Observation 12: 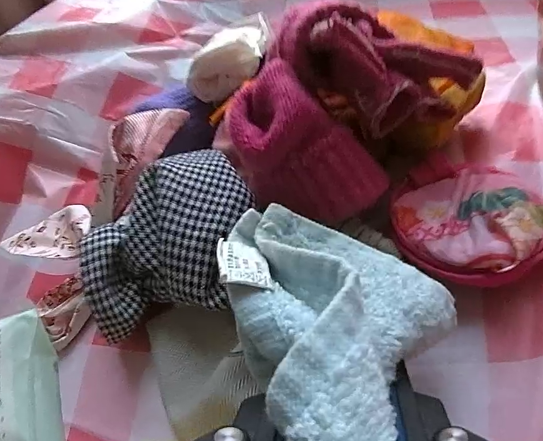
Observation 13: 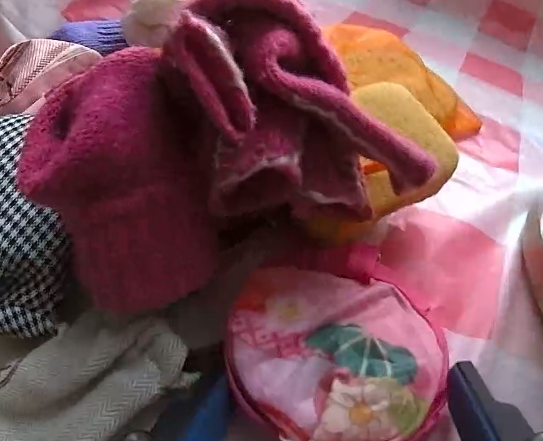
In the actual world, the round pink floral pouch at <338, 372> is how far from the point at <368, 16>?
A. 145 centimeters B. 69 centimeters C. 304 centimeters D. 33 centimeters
D.
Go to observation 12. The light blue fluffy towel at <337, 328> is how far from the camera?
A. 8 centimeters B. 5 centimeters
A.
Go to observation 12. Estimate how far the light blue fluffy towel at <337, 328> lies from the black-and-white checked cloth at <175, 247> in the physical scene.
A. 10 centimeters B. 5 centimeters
A.
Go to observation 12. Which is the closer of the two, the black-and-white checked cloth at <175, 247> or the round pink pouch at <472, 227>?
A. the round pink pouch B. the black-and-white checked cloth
A.
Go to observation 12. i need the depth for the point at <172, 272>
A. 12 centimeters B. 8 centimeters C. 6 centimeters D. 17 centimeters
D.
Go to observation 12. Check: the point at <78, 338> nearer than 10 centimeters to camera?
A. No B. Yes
A.
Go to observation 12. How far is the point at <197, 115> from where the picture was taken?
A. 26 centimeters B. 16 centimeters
A.
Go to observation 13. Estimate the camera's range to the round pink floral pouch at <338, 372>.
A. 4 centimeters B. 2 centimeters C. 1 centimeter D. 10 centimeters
D.
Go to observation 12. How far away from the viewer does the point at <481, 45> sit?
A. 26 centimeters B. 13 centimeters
A.
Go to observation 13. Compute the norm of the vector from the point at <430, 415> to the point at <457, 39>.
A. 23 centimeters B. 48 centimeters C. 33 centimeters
C.
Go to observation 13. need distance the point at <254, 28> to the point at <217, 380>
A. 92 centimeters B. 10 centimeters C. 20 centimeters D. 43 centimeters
B.
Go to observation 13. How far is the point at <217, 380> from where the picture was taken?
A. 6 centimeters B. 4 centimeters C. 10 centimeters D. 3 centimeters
C.
